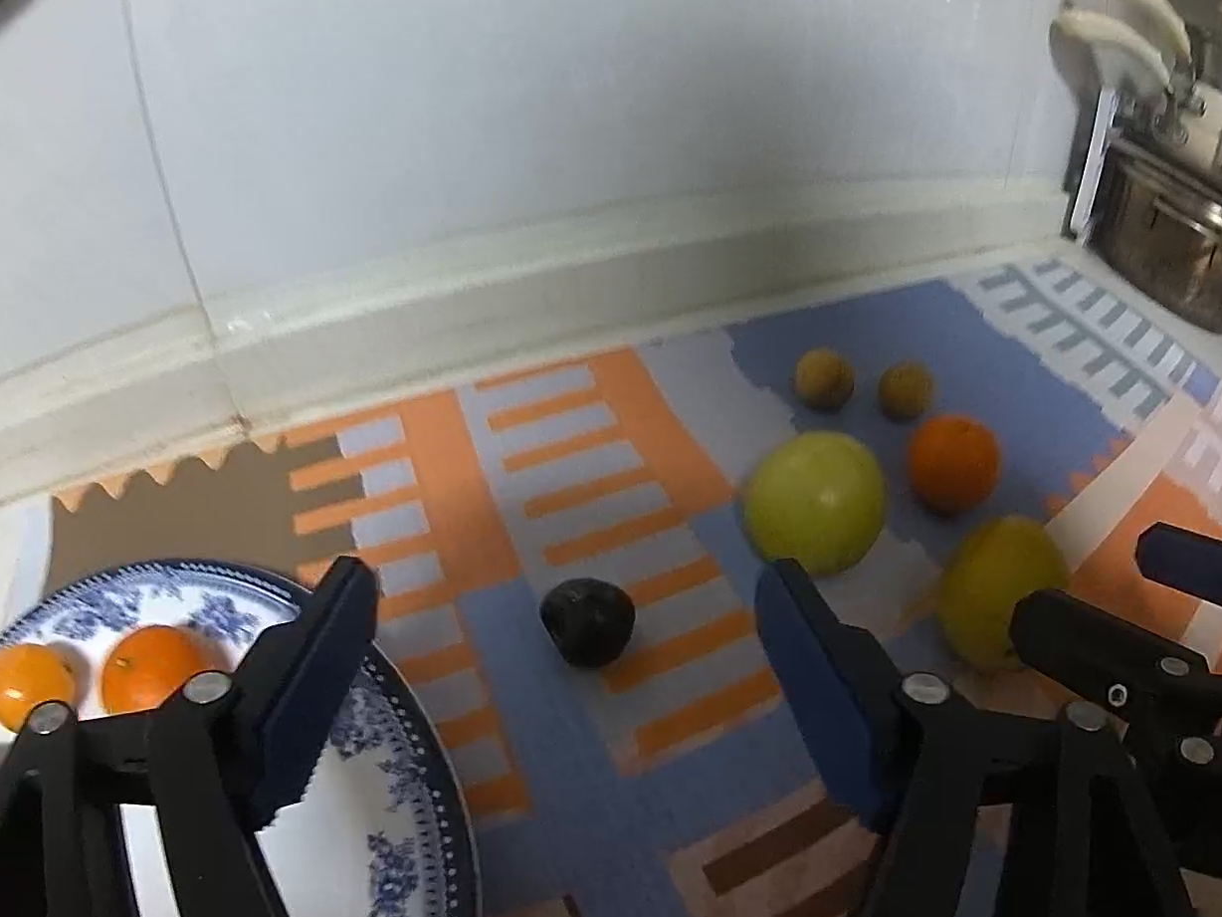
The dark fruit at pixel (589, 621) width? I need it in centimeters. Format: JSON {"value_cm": 2.6}
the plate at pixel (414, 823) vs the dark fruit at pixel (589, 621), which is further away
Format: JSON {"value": "dark fruit"}
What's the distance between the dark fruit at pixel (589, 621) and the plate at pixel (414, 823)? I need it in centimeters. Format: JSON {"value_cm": 7.4}
